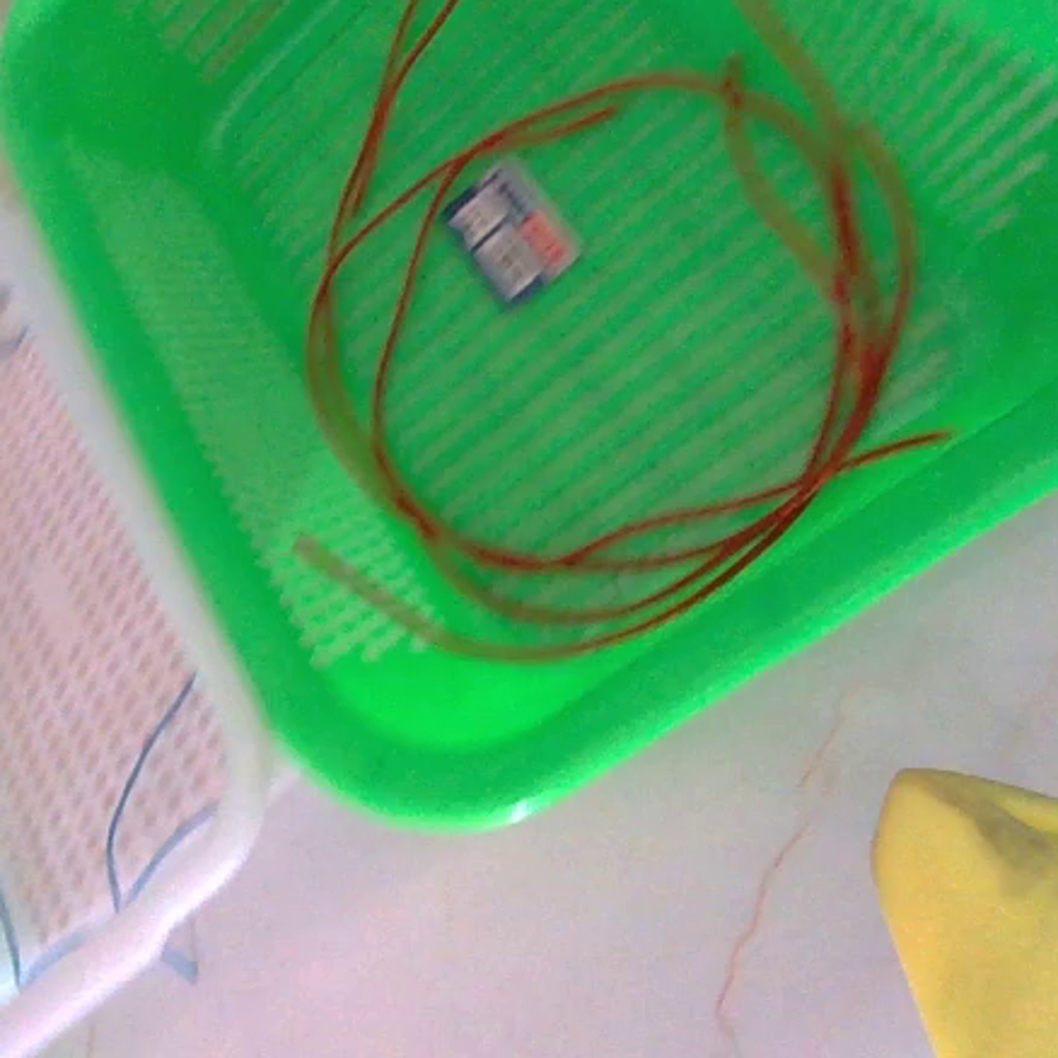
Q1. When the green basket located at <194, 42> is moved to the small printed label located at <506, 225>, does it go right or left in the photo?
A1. Right

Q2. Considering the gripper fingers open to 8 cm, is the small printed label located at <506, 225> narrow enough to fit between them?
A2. Yes

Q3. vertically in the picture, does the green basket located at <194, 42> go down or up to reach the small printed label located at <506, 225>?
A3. Down

